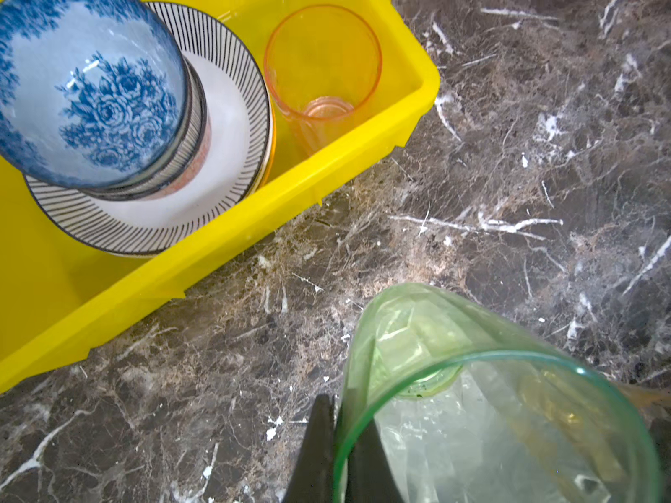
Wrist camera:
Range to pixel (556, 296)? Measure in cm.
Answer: 27.2 cm.
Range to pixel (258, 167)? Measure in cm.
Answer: 22.4 cm.
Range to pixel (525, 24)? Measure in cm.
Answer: 30.4 cm.
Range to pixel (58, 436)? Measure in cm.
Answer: 26.4 cm.
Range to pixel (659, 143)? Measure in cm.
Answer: 28.6 cm.
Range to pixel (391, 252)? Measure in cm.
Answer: 27.9 cm.
